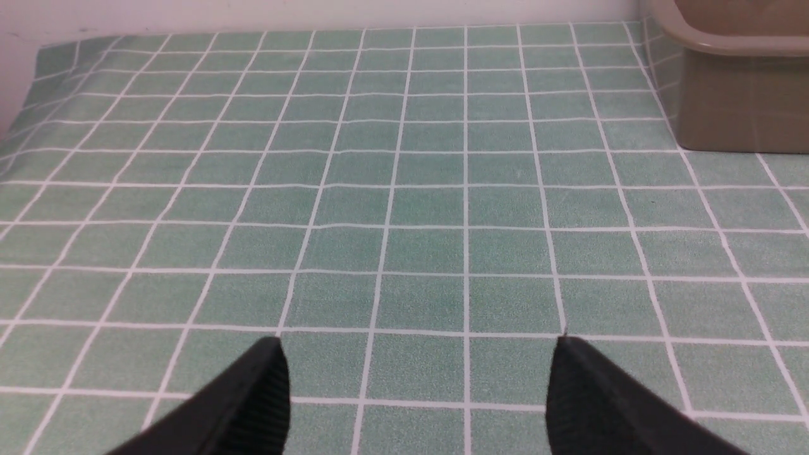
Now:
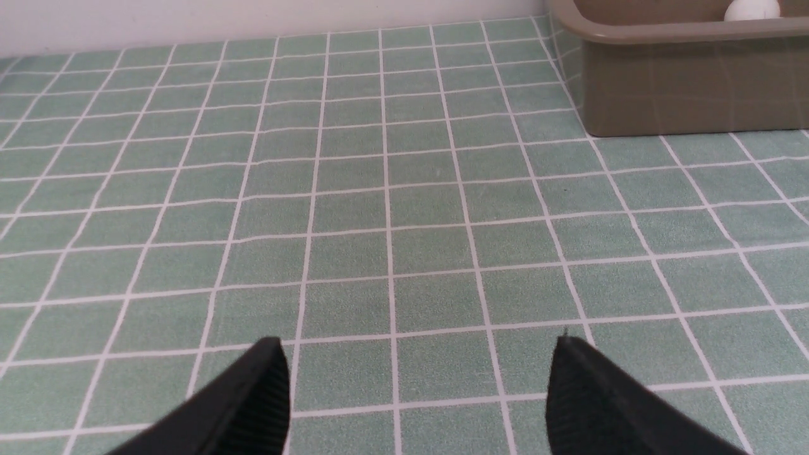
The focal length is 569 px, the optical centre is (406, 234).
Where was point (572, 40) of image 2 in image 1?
[672, 48]
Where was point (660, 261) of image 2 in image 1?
[751, 285]
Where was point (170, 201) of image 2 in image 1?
[256, 183]
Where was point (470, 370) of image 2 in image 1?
[544, 377]
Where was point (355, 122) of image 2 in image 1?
[437, 118]
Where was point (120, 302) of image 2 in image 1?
[205, 276]
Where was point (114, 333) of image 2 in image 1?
[198, 305]
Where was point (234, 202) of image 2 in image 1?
[315, 189]
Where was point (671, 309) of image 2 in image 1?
[761, 336]
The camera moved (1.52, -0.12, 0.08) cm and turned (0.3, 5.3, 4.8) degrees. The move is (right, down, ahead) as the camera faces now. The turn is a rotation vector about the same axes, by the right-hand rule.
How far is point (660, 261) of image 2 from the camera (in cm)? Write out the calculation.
Same point in image 1: (751, 285)
Lens distortion: small
Without the rotation = (751, 285) rotated by (-0.3, -5.3, -4.8) degrees = (686, 260)
Disparity in x = 686 - 660 = 26 px
Pixels from centre = 686 - 406 = 280 px
Depth = (focal length · move right - pixels from centre · move ahead) / disparity = (569 · 1.52 - 280 · 0.08) / 26 = (864.88 - 22.4) / 26 = 842.48 / 26 = 32.4 cm
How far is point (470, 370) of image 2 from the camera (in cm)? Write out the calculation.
Same point in image 1: (544, 377)
Lens distortion: small
Without the rotation = (544, 377) rotated by (-0.3, -5.3, -4.8) degrees = (501, 368)
Disparity in x = 501 - 470 = 31 px
Pixels from centre = 501 - 406 = 95 px
Depth = (focal length · move right - pixels from centre · move ahead) / disparity = (569 · 1.52 - 95 · 0.08) / 31 = (864.88 - 7.6) / 31 = 857.28 / 31 = 27.7 cm
